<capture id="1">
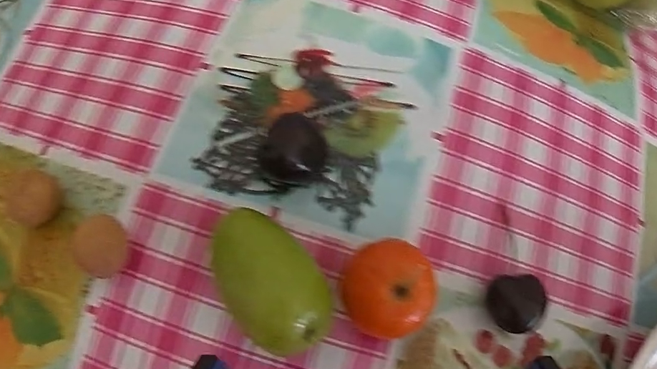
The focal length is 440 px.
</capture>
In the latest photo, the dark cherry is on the right.
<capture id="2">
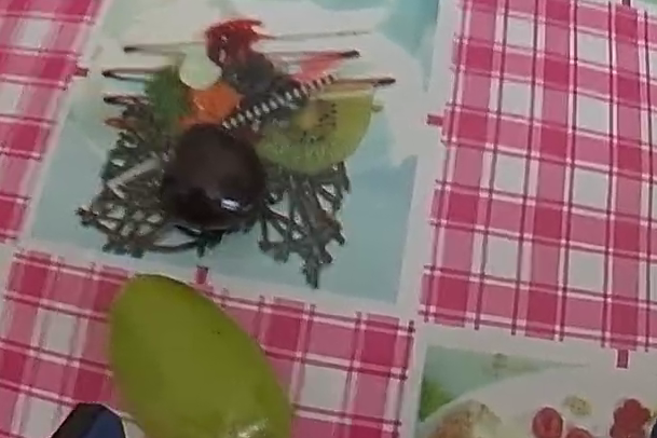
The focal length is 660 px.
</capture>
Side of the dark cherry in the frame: left.
